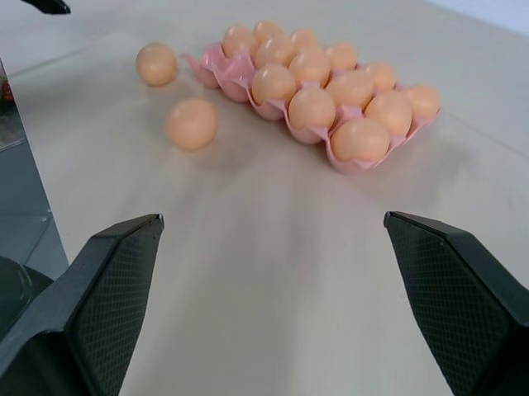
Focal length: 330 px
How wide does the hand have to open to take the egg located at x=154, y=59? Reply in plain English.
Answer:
I'd estimate 4.0 centimeters.
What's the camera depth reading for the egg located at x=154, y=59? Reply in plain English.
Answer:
Somewhere near 32.1 centimeters.
